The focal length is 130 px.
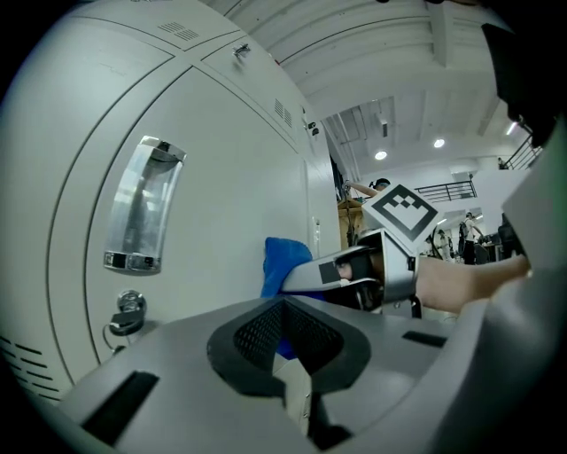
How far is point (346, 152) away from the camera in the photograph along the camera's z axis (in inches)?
175.20

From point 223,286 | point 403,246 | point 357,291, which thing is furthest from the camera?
point 357,291

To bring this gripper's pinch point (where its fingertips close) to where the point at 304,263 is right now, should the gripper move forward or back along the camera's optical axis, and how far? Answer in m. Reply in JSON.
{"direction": "forward", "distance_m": 0.028}

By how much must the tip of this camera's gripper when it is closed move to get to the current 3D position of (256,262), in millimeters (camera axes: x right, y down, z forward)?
(-39, -13, 43)

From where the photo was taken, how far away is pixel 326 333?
62mm

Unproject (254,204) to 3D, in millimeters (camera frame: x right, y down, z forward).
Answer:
(-35, -30, 163)

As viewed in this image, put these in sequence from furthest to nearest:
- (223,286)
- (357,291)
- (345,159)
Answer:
(345,159) > (357,291) > (223,286)

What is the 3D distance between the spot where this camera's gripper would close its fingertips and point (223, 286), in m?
0.06

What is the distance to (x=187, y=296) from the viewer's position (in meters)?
0.09

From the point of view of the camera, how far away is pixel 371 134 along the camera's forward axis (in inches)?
142.69

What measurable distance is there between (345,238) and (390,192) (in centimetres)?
127.0

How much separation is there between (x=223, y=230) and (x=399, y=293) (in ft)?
0.55

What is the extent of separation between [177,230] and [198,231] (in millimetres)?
18

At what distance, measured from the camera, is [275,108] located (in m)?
0.24

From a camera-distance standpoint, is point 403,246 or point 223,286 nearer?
point 403,246

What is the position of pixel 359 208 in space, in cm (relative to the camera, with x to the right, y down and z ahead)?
(81.4, -20.8, 130.3)

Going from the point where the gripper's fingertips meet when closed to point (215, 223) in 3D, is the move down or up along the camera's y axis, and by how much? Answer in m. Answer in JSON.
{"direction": "up", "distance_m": 0.058}

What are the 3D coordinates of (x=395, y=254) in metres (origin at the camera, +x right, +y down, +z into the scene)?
(0.092, 0.022, 0.089)

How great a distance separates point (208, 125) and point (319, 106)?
1.72m

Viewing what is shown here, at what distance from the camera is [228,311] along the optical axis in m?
0.08

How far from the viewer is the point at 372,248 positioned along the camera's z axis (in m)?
0.11

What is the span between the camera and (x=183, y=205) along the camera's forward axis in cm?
9.7

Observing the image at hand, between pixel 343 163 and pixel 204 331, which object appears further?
pixel 343 163

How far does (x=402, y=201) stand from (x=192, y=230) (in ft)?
0.64

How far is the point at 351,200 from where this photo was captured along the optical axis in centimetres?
129.8

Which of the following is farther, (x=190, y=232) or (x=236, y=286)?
(x=236, y=286)

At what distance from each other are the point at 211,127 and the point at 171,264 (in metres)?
0.15
